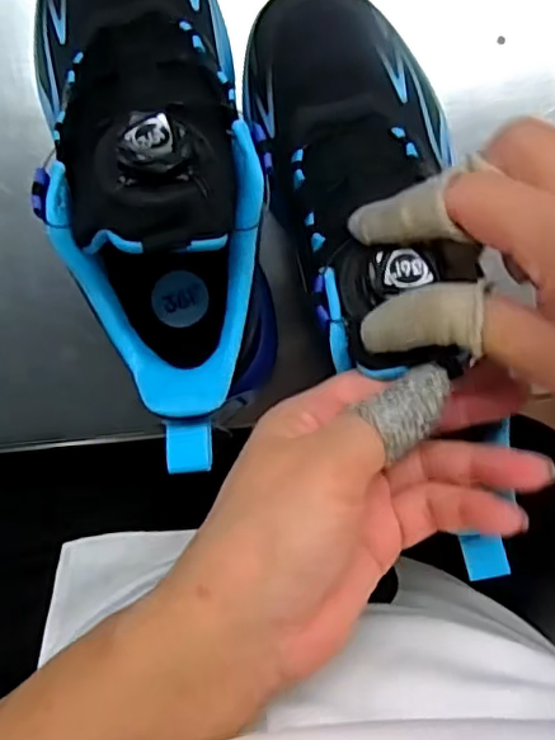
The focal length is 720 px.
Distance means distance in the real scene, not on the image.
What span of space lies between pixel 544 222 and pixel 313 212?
0.346 feet

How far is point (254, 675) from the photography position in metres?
0.22

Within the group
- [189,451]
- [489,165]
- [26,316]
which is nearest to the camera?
[489,165]

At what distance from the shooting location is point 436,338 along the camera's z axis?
0.24 m

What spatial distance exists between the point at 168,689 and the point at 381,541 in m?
0.09

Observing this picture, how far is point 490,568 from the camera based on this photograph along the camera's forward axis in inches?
10.90

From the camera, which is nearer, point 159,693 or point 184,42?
point 159,693

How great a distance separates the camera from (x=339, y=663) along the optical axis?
269 mm

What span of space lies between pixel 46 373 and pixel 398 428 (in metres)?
0.20

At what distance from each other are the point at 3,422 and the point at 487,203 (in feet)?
0.89

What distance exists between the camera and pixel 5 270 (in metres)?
0.36

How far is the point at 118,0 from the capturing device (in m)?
0.30

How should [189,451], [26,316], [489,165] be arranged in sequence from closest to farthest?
[489,165], [189,451], [26,316]

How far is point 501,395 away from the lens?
0.28 meters

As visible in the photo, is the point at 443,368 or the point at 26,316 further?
the point at 26,316

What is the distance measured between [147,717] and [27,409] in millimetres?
203

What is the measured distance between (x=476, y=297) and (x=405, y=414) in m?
0.04

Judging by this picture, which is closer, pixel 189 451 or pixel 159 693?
pixel 159 693

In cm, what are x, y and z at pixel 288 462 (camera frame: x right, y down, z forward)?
(0.3, 2.9, 22.5)

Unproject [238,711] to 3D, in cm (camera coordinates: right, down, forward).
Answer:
(-1.2, 10.5, 22.6)

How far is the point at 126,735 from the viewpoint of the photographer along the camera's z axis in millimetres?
210

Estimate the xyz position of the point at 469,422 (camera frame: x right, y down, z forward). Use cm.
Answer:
(7.3, 2.0, 27.7)

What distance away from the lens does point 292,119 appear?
0.995 feet
